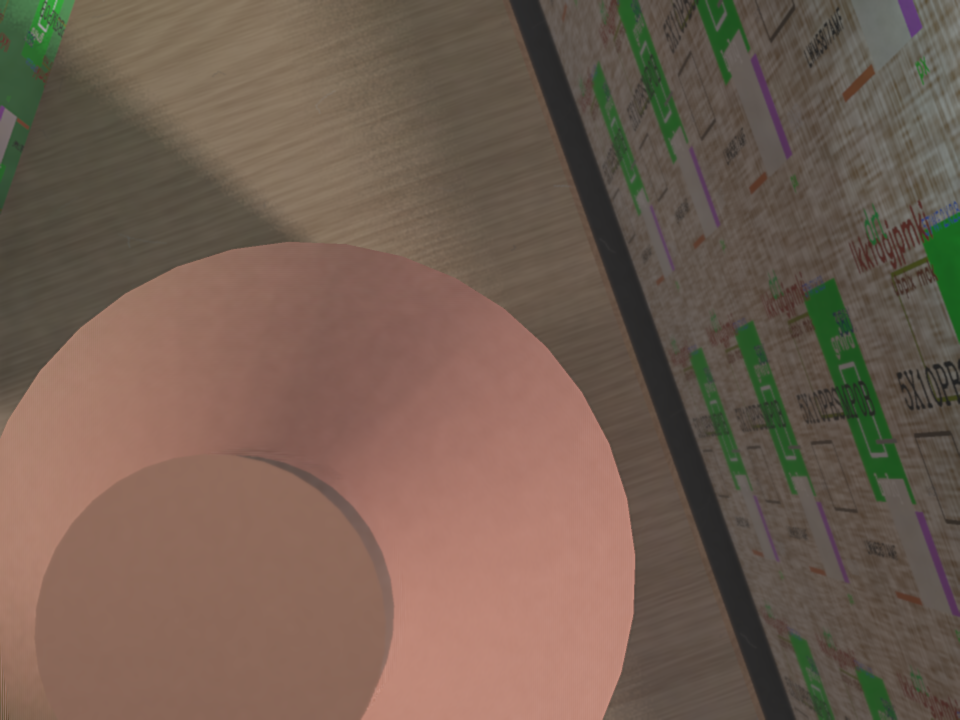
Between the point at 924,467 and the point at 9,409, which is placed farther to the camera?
the point at 924,467

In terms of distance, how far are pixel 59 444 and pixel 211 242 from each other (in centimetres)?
26.4

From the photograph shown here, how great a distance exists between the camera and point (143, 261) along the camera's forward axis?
1.504 feet

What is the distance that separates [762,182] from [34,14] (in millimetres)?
347

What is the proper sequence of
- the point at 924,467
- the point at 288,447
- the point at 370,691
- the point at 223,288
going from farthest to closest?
the point at 924,467 → the point at 223,288 → the point at 288,447 → the point at 370,691

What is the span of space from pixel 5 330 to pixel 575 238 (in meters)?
0.157

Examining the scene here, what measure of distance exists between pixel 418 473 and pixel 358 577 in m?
0.037

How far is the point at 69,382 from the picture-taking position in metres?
0.211

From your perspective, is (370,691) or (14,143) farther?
(14,143)

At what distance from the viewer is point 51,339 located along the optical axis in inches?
17.99

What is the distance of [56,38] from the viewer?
457mm

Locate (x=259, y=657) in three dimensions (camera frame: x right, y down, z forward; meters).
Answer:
(-0.019, 0.025, 0.144)

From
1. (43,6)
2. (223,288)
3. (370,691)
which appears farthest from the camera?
(43,6)

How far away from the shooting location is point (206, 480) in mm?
145

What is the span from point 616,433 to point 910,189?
126 mm

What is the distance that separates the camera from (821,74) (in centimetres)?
55.5

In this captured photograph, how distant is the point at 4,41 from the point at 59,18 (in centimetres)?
3.8

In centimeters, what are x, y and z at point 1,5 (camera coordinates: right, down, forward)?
(-11.6, -8.6, 40.9)

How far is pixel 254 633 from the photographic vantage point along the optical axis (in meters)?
0.144

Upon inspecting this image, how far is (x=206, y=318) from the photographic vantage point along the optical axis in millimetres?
205

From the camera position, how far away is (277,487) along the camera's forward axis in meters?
0.145

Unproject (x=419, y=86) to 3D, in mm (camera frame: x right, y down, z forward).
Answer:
(-17, -75, 462)

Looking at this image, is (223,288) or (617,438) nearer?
(223,288)
